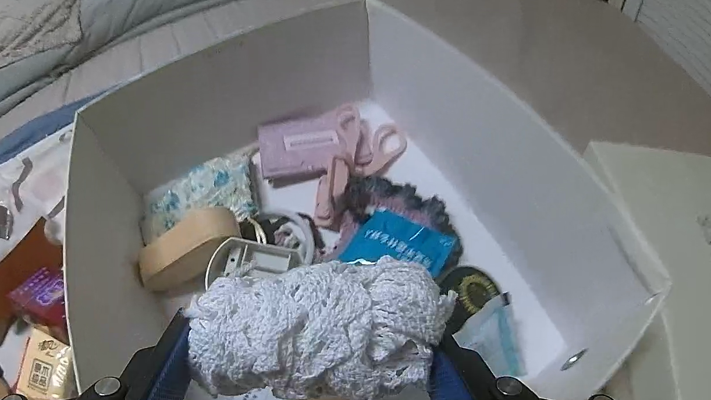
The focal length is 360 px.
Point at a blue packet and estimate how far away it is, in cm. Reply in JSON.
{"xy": [387, 234], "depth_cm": 23.5}
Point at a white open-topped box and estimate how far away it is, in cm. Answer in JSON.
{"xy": [536, 218], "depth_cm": 19.7}
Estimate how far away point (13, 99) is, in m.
0.50
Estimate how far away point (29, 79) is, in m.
0.50
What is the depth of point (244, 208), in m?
0.27
